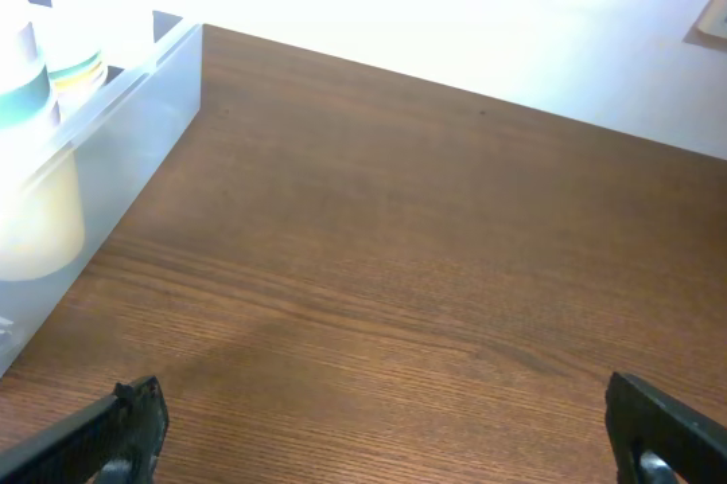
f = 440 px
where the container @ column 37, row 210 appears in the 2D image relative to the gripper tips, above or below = Above.
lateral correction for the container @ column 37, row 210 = Left.
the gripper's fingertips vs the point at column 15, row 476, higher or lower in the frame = Higher.
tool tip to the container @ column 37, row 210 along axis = 0.111 m.
